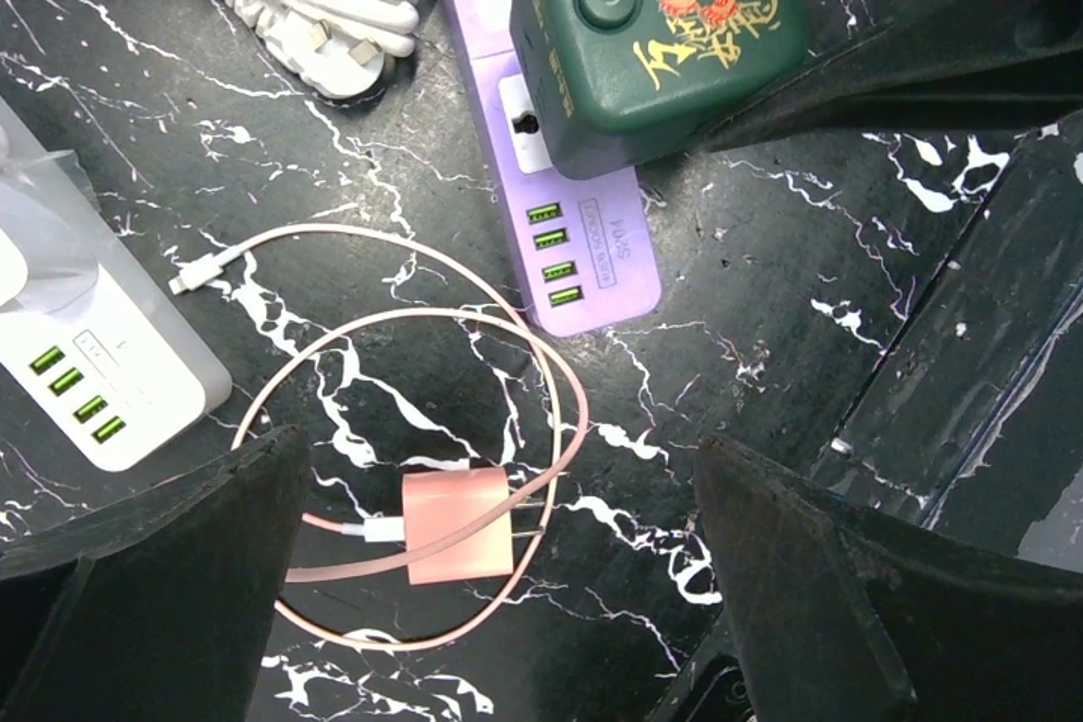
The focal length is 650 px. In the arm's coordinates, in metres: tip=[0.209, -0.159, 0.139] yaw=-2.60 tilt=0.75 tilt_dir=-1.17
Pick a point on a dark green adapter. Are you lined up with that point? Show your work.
Dark green adapter: at (640, 66)
Where the gripper would land, going straight down: (464, 368)
Gap right in the image ≈ 0.031 m
Gap up in the image ≈ 0.084 m
Image right, in the arm's axes = (cos(yaw), sin(yaw)) = (cos(-2.60), sin(-2.60)) = (-0.857, -0.516)
Image up, in the arm's axes = (-sin(yaw), cos(yaw)) = (0.516, -0.857)
Move = gap right × image right + gap up × image up = 0.031 × (-0.857, -0.516) + 0.084 × (0.516, -0.857) = (0.017, -0.088) m
Goal = tip + move = (0.209, -0.159) + (0.017, -0.088) = (0.226, -0.247) m
Distance to move = √(0.017² + (-0.088)²) = 0.090 m
Lined up (within 0.02 m)? 0.090 ≥ 0.02, so no
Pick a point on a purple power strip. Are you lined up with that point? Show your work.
Purple power strip: at (603, 292)
Where the gripper would land, going straight down: (464, 368)
Gap right in the image ≈ 0.050 m
Gap up in the image ≈ 0.032 m
Image right, in the arm's axes = (cos(yaw), sin(yaw)) = (cos(-2.60), sin(-2.60)) = (-0.857, -0.516)
Image up, in the arm's axes = (-sin(yaw), cos(yaw)) = (0.516, -0.857)
Move = gap right × image right + gap up × image up = 0.050 × (-0.857, -0.516) + 0.032 × (0.516, -0.857) = (-0.026, -0.053) m
Goal = tip + move = (0.209, -0.159) + (-0.026, -0.053) = (0.183, -0.212) m
Distance to move = √((-0.026)² + (-0.053)²) = 0.059 m
Lined up (within 0.02 m)? 0.059 ≥ 0.02, so no
